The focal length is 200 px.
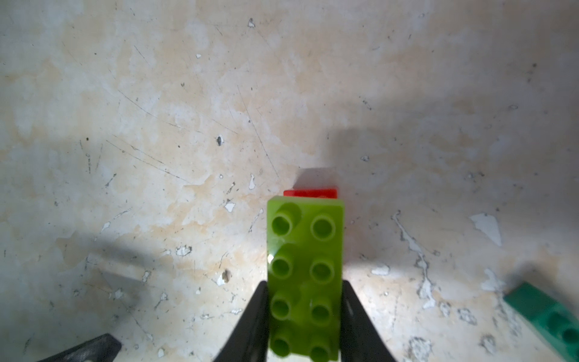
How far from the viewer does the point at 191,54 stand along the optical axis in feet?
0.477

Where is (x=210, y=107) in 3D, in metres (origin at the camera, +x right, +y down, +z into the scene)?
(-0.062, -0.046, 0.143)

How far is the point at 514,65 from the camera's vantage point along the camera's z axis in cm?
10.5

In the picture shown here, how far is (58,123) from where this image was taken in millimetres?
176

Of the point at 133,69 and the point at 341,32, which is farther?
the point at 133,69

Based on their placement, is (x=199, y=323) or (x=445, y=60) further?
(x=199, y=323)

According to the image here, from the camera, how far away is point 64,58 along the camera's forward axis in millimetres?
172

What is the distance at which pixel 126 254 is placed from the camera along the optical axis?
0.164 m

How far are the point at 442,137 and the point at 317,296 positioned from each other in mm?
103

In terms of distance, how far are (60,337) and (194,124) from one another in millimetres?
224

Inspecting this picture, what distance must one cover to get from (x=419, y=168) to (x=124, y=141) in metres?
0.213

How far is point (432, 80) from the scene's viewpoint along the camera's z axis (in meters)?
0.114

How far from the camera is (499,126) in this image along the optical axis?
0.353 feet

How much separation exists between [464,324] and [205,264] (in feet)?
0.545

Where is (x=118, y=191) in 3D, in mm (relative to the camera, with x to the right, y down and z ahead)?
(-145, 12, 164)

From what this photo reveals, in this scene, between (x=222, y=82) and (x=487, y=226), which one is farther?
(x=222, y=82)

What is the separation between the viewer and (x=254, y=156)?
13.8 centimetres

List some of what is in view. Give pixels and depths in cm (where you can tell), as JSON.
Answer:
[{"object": "red brick", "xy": [309, 192]}, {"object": "lime brick", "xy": [305, 270], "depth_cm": 7.6}]
